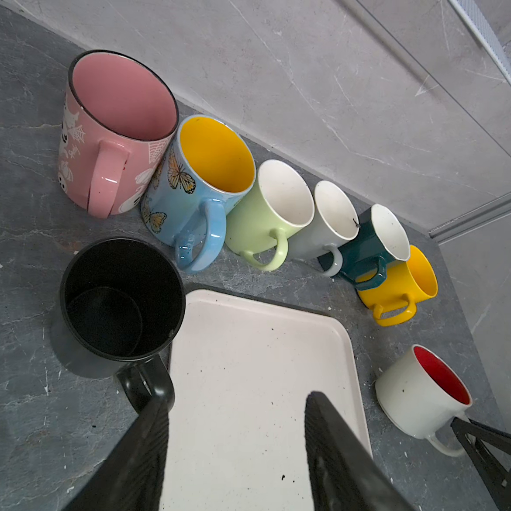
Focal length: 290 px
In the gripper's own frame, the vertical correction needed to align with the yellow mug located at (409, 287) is 15.5 centimetres down.
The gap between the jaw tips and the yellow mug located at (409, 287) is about 42.3 centimetres.
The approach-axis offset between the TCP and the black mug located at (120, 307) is 16.5 centimetres.
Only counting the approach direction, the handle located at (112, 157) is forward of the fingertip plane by 15.8 centimetres.
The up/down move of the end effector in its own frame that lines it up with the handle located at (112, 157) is 4.6 centimetres up.
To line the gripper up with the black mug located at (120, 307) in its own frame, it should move 10.9 centimetres left and 8.5 centimetres down.
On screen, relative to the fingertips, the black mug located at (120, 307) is higher.
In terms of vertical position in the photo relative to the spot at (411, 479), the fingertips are further up.
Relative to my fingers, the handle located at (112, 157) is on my left.
